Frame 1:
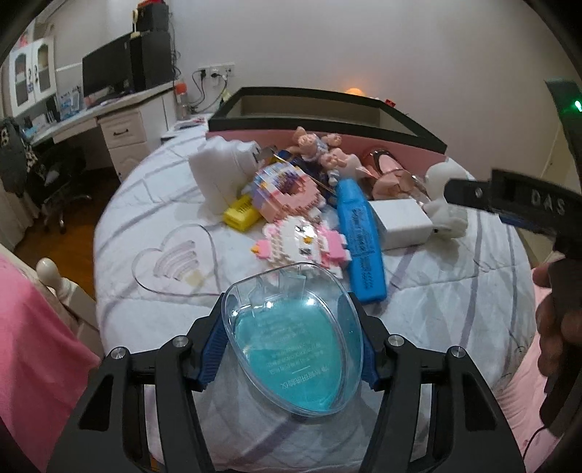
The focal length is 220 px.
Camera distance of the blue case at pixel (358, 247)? Looks like 14.2 cm.
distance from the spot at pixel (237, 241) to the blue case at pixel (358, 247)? Approximately 8.4 cm.
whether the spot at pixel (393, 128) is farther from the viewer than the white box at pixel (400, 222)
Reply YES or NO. YES.
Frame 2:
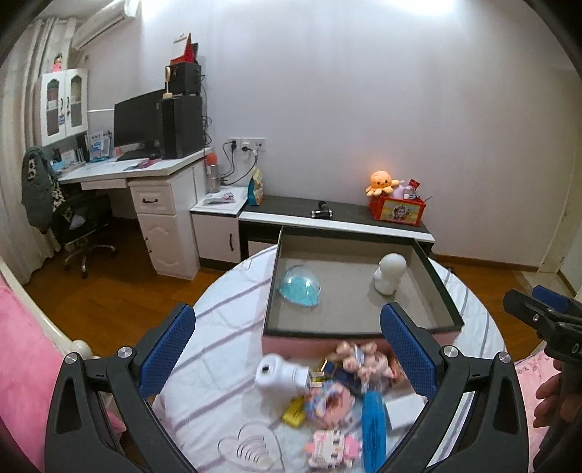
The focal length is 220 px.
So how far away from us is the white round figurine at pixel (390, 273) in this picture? Roughly 33.8 cm.
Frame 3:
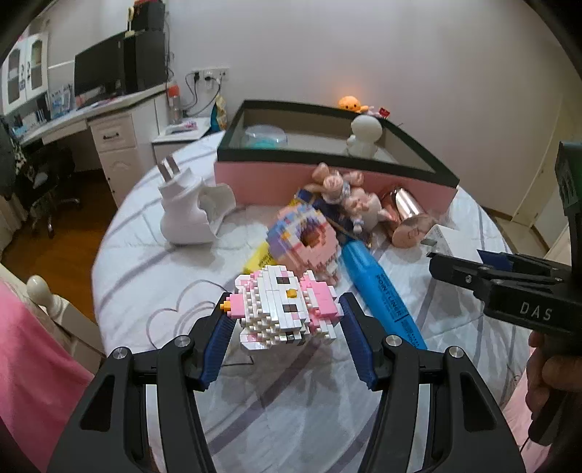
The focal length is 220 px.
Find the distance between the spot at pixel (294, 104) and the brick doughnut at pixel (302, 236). About 30.8 cm apart.
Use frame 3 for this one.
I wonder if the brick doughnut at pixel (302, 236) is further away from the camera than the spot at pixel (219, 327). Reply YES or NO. YES.
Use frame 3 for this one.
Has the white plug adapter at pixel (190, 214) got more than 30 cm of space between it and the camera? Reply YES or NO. NO.
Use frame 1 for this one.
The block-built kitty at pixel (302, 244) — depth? Maybe 12.8 cm.
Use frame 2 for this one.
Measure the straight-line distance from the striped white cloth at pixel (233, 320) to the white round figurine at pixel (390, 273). The distance is about 25.8 cm.
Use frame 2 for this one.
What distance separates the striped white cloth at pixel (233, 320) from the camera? Approximately 30.6 cm.
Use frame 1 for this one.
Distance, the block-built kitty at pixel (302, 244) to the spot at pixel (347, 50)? Straight line: 150.0 cm.
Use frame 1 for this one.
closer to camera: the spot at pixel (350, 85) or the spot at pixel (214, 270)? Pretty sure it's the spot at pixel (214, 270).
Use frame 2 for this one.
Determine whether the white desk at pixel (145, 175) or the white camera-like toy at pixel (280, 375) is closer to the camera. The white camera-like toy sits closer.
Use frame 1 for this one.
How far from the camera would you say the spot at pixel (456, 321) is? Estimated at 11.5 cm.
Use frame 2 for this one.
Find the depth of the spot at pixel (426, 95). About 102.0 cm.
